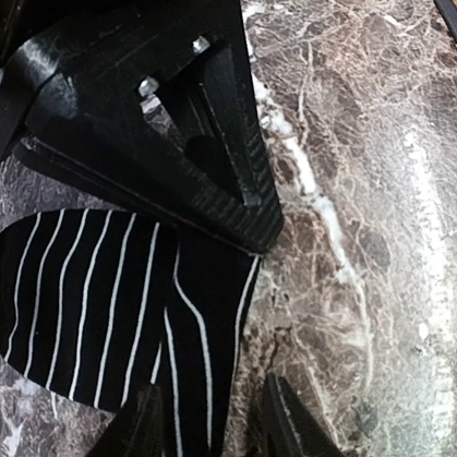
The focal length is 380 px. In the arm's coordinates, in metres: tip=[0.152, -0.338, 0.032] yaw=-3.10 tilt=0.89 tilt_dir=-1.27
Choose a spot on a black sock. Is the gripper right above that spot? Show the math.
Black sock: at (71, 310)
Spot straight below the gripper: (233, 385)
Error right in the picture ≈ -0.065 m
Error up in the picture ≈ 0.027 m
Picture right, in the arm's axes = (cos(yaw), sin(yaw)) = (cos(-3.10), sin(-3.10)) = (-0.999, -0.042)
Picture up, in the arm's axes = (-sin(yaw), cos(yaw)) = (0.042, -0.999)
Move = error right × picture right + error up × picture up = -0.065 × (-0.999, -0.042) + 0.027 × (0.042, -0.999) = (0.066, -0.024) m
Target = tip + move = (0.152, -0.338) + (0.066, -0.024) = (0.218, -0.362) m
Distance to move = √(0.066² + (-0.024)²) = 0.070 m
Lined up (within 0.02 m)? 0.070 ≥ 0.02, so no
